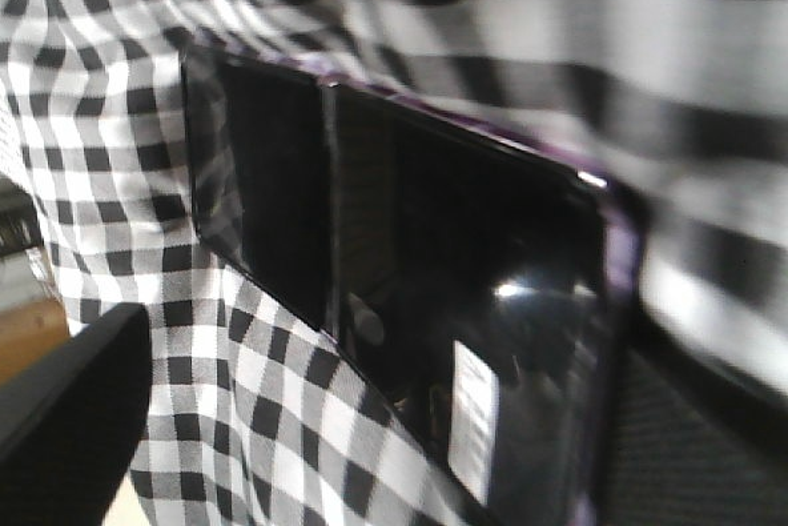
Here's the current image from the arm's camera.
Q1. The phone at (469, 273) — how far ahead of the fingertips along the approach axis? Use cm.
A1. Approx. 0.6 cm

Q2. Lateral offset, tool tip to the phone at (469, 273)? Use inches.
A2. 0.8 in right

